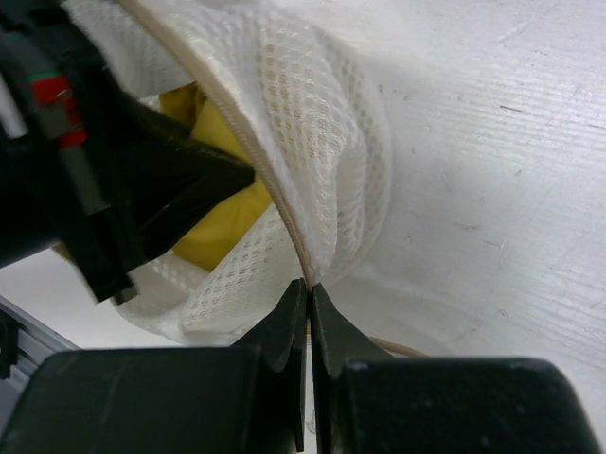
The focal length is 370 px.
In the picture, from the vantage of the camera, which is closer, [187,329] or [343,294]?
[187,329]

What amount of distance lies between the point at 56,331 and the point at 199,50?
1.146 feet

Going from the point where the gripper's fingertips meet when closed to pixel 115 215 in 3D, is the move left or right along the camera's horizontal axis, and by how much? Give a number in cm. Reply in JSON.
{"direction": "left", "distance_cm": 7.0}

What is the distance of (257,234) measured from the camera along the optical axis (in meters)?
0.146

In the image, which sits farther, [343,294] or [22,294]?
[22,294]

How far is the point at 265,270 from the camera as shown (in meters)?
0.149

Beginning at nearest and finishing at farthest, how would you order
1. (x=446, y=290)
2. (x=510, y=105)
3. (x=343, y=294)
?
(x=510, y=105), (x=446, y=290), (x=343, y=294)

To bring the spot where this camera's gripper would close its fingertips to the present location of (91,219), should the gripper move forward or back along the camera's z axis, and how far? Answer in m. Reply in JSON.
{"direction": "back", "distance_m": 0.021}

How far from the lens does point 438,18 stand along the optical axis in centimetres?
17.5

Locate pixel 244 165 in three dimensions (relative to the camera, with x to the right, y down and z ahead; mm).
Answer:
(-35, -35, 197)

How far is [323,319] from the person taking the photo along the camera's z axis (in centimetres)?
10.3

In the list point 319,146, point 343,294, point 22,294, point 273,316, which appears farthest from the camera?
point 22,294

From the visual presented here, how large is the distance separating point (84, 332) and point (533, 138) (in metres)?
0.369

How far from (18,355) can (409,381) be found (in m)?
0.479

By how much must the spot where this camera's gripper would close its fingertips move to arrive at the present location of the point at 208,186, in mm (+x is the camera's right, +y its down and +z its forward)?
(-50, -41, 39)

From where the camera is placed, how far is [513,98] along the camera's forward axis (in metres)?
0.168

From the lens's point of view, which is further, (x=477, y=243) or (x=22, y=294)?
(x=22, y=294)

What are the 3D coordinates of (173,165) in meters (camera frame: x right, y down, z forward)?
(-0.060, -0.030, 0.162)

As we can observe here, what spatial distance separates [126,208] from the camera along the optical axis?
13.8cm

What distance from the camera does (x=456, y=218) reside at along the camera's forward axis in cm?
18.6

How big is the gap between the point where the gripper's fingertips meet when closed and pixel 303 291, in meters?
0.019

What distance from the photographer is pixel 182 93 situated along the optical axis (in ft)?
0.656

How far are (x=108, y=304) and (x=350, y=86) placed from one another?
0.867 ft

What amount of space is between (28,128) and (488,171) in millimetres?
178

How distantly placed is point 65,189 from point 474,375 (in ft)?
0.398

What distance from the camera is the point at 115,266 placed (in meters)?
0.148

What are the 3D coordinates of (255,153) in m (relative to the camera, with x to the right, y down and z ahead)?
(-0.018, -0.025, 0.120)
